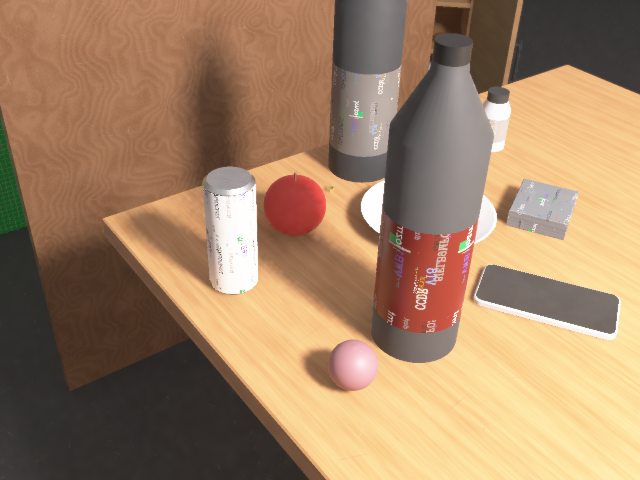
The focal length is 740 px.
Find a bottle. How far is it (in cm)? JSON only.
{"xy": [431, 208], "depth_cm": 62.4}
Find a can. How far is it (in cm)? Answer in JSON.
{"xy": [231, 229], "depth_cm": 75.0}
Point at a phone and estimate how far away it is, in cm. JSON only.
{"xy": [548, 301], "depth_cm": 79.9}
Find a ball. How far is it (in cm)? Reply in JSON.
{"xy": [353, 365], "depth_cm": 66.9}
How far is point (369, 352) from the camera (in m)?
0.680
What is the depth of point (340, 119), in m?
0.961
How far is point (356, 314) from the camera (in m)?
0.786
